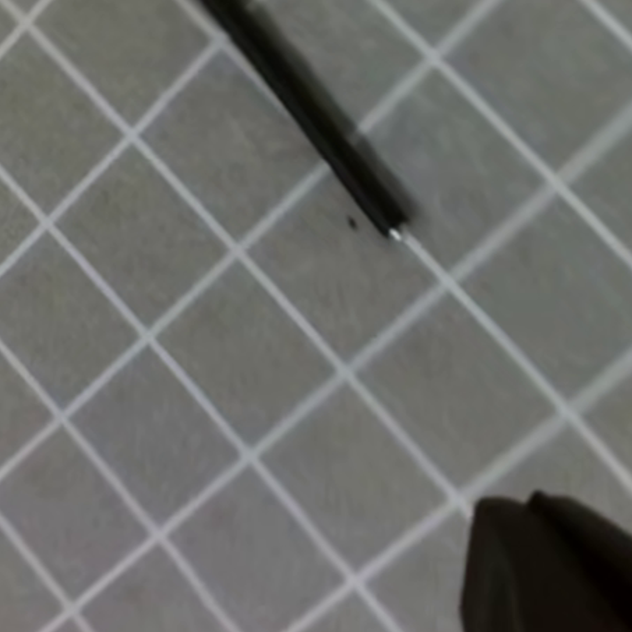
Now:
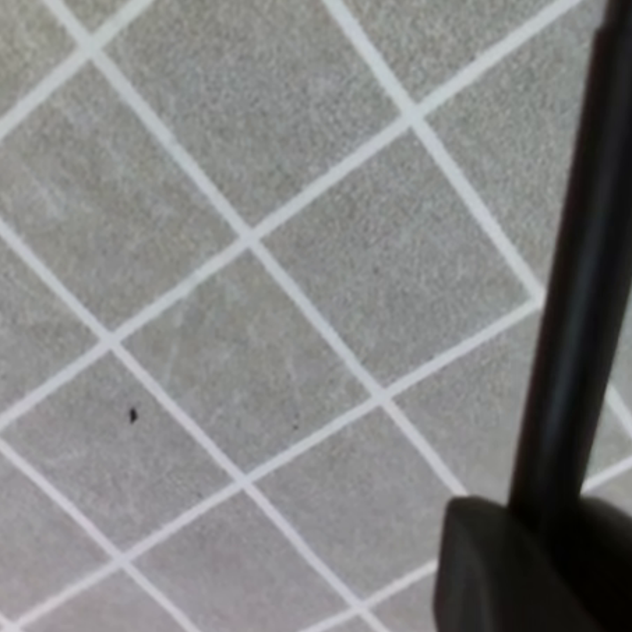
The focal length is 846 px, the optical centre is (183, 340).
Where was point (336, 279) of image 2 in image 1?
[471, 108]
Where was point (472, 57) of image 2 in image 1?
out of view
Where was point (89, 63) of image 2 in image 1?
out of view
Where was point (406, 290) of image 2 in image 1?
[527, 113]
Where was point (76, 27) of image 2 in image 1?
out of view
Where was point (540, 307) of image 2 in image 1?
out of view
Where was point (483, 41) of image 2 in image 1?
out of view
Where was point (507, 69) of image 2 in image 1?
out of view
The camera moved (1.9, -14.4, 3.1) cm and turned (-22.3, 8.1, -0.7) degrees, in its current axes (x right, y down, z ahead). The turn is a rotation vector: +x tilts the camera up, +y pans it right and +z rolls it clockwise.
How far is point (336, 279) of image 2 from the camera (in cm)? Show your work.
Match in image 1: (471, 108)
Lens distortion: small
With the camera's turn undone = (471, 108) rotated by (22.3, -8.1, 0.7) degrees = (392, -288)
Shift in y = -288 - 279 = -567 px
Pixels from centre = -288 - 340 = -628 px
Depth = (focal length · move down - pixels from centre · move ahead) / shift = (846 · (-14.4) - (-628) · 3.1) / (-567) = (-12182.4 - (-1946.8)) / (-567) = -10235.6 / (-567) = 18.1 cm
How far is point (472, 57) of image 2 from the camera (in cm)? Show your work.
Match in image 1: out of view, so can't triangulate
Depth by eye ≈ 16.1 cm
